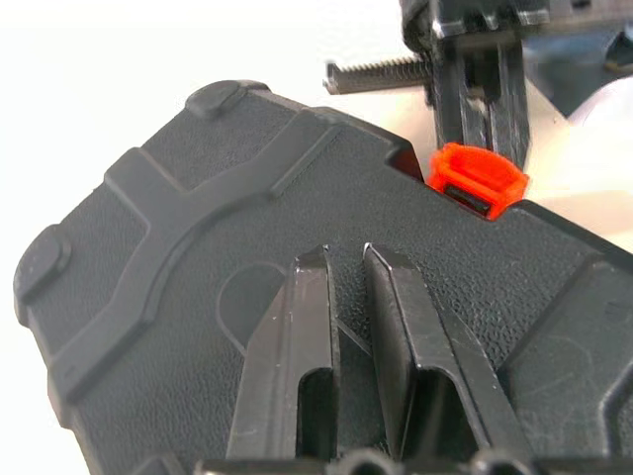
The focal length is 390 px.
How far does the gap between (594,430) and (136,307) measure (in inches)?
4.74

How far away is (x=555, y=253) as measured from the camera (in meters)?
0.094

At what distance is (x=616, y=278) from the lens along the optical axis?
8.7 centimetres

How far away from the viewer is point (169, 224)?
0.134 metres

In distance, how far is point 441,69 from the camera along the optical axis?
0.454 ft

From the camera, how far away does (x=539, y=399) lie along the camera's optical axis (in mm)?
81

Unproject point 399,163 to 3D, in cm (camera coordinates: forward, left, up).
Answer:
(11.9, -2.5, 2.3)

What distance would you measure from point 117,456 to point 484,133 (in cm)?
15.0

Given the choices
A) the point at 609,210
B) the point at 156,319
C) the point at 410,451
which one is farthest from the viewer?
the point at 609,210

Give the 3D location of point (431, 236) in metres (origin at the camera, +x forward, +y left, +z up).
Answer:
(0.104, -0.030, 0.001)

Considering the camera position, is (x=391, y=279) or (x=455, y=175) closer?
(x=391, y=279)

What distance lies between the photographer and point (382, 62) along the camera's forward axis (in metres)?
0.143

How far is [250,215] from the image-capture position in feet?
0.410

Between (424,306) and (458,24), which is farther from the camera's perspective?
(458,24)

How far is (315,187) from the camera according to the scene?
122mm

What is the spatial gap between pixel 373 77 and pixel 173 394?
0.403ft

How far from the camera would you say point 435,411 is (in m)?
0.062

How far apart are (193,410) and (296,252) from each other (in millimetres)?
50

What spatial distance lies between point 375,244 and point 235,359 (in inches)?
1.86

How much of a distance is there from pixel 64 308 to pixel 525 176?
15.6 centimetres

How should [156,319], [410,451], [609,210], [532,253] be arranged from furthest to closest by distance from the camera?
1. [609,210]
2. [156,319]
3. [532,253]
4. [410,451]

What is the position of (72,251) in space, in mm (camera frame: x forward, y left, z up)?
(147, 93, -5)

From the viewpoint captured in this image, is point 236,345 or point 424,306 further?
point 236,345
